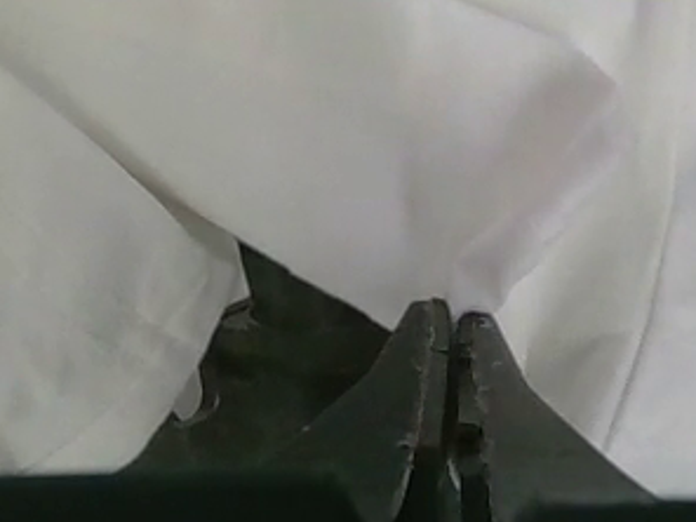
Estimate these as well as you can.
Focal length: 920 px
Which is nearer to the camera, would you say: pixel (29, 12) or pixel (132, 487)?
pixel (132, 487)
Depth estimate for pixel (184, 370), please.
16.5 centimeters
Could you tell me how far apart pixel (241, 410) and pixel (236, 353) really are?
1.0 centimeters
Not the pixel distance, the real one: how far is pixel (29, 12) from pixel (74, 90)?
1.4 centimeters
